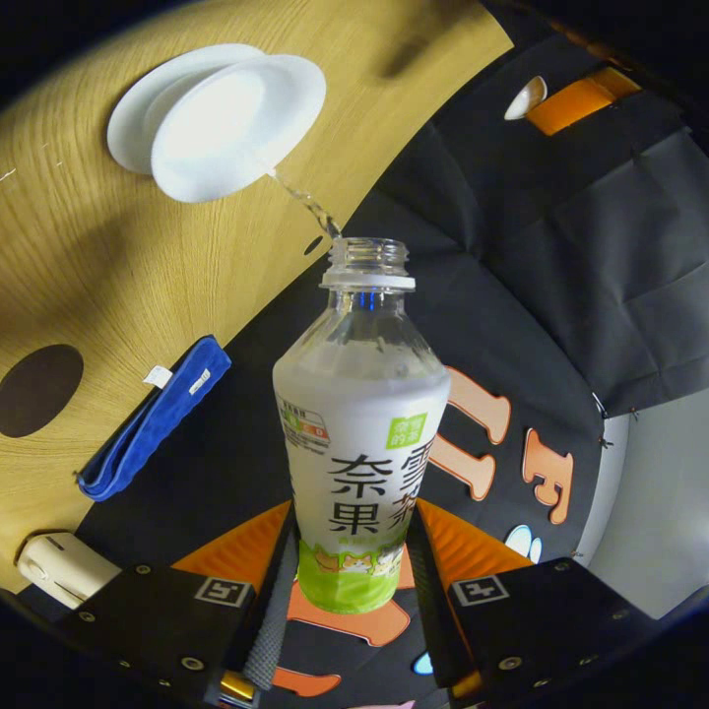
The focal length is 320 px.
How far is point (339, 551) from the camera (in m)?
0.101
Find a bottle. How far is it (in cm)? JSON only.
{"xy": [361, 380], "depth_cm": 7.9}
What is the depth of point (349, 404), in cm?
7.7
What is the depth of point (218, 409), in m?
0.534
